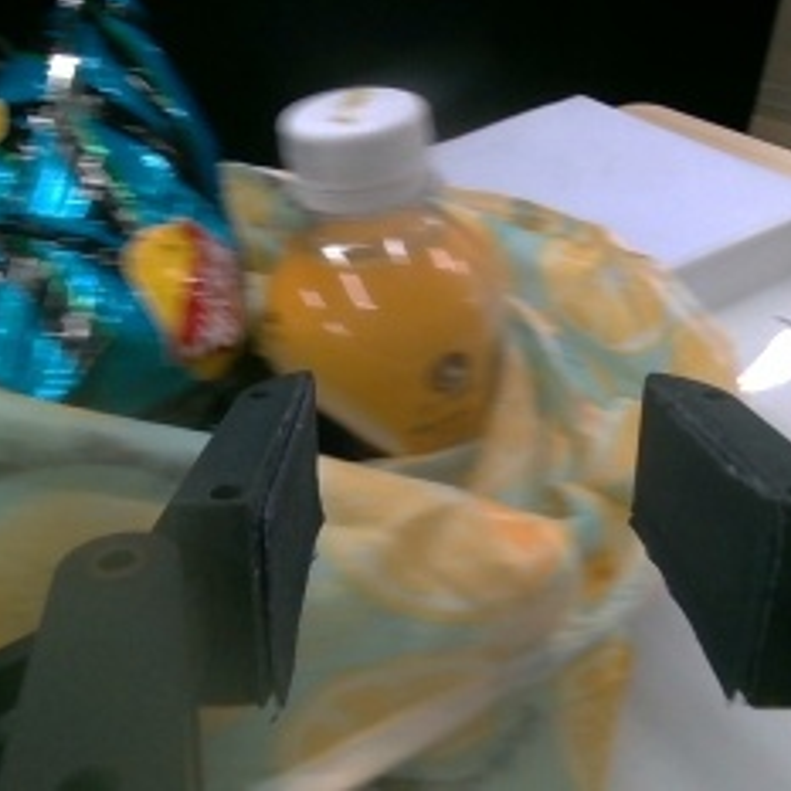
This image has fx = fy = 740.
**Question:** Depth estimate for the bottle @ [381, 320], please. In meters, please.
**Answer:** 0.156 m

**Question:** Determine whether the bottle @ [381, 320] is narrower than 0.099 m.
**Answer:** Yes

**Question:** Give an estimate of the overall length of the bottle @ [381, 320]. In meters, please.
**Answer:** 0.076 m

